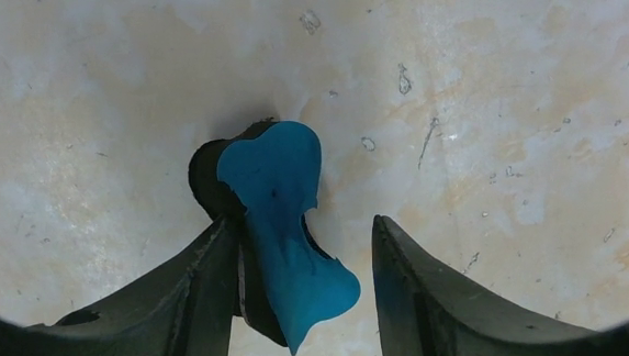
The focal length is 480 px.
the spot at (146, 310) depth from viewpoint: 7.5 centimeters
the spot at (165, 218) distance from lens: 16.8 centimeters
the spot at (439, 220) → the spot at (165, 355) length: 13.7 centimeters
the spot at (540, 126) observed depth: 18.0 centimeters
